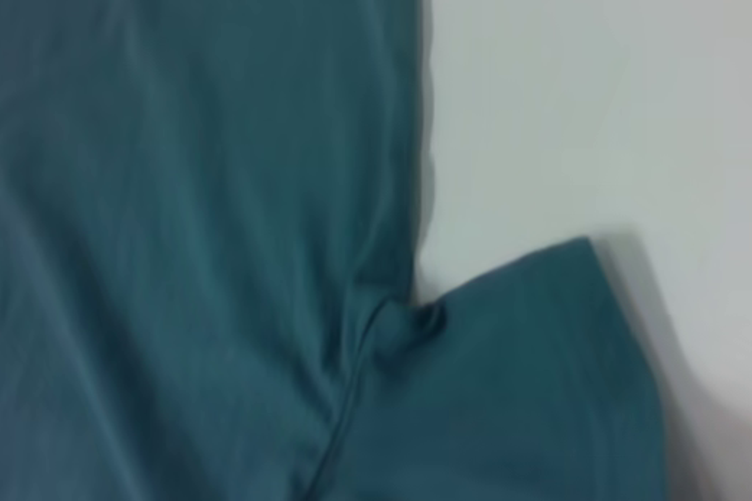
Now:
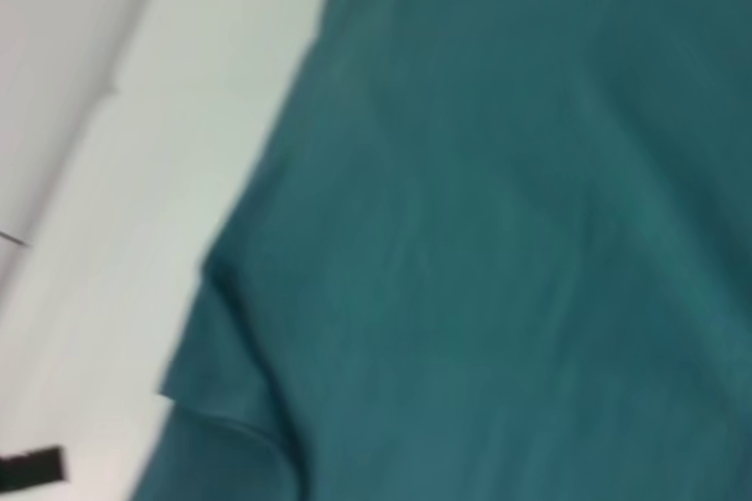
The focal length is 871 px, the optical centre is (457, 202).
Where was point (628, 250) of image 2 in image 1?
[31, 311]
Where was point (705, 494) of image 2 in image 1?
[85, 498]
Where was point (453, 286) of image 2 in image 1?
out of view
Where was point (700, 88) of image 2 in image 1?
[79, 153]
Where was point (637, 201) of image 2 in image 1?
[36, 266]
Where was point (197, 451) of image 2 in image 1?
out of view
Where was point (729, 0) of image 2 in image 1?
[97, 76]
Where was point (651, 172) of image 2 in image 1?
[46, 237]
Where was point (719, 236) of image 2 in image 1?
[92, 270]
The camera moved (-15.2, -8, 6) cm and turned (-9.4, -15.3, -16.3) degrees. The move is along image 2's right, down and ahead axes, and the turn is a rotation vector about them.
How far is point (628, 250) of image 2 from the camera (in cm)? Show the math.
In image 1: (31, 311)
Lens distortion: small
Corrected for the turn = (31, 311) rotated by (9.4, 15.3, 16.3) degrees = (296, 83)
Disparity in x = 296 − 628 = -332 px
Pixels from centre = 296 − 457 = -161 px
Depth = (focal length × move right − pixels from centre × move ahead) ÷ disparity = (871 × (-15.2) − (-161) × 6) ÷ (-332) = (-13239.2 − (-966)) ÷ (-332) = -12273.2 ÷ (-332) = 37.0 cm
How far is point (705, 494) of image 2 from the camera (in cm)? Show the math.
In image 1: (85, 498)
Lens distortion: small
Corrected for the turn = (85, 498) rotated by (9.4, 15.3, 16.3) degrees = (302, 259)
Disparity in x = 302 − 705 = -403 px
Pixels from centre = 302 − 457 = -155 px
Depth = (focal length × move right − pixels from centre × move ahead) ÷ disparity = (871 × (-15.2) − (-155) × 6) ÷ (-403) = (-13239.2 − (-930)) ÷ (-403) = -12309.2 ÷ (-403) = 30.5 cm
